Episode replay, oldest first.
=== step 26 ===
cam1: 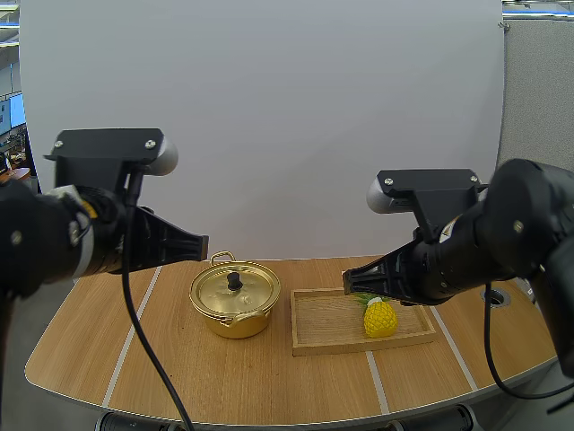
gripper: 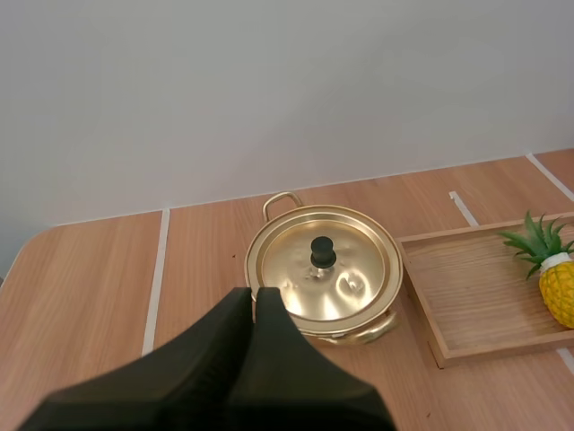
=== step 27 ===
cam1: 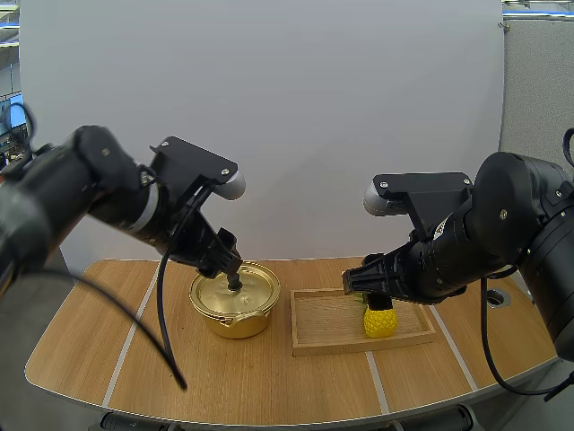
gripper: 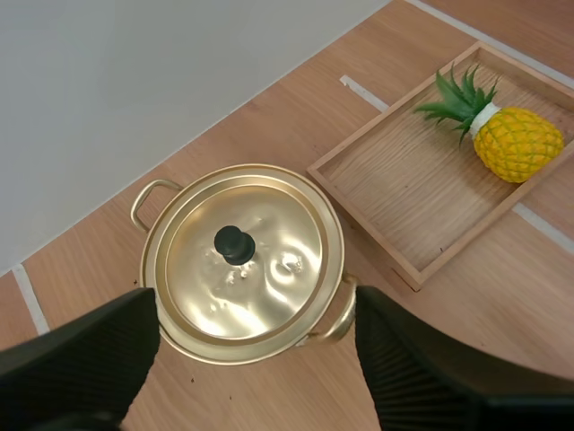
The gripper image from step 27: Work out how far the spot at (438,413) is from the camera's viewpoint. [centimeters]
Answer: Around 6.2 centimeters.
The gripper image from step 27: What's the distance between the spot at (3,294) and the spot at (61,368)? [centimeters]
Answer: Around 42.5 centimeters.
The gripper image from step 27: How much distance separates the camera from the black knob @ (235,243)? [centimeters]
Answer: Around 25.9 centimeters.
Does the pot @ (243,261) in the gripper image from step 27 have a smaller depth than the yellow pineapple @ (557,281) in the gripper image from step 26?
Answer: Yes.
